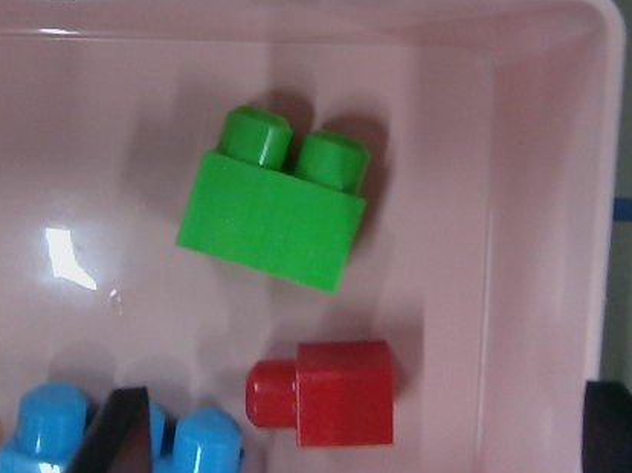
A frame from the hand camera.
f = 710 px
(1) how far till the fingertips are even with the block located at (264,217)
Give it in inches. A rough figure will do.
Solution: 5
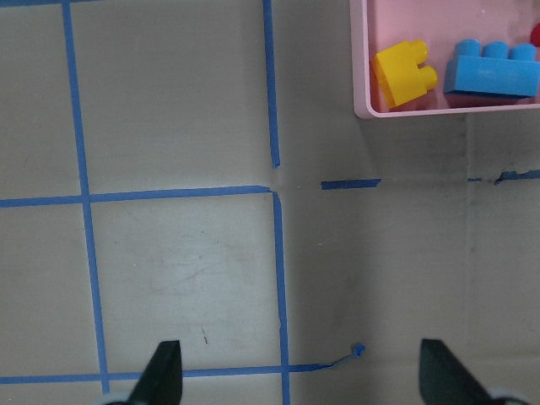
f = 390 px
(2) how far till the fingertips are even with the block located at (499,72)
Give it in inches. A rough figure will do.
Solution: 12
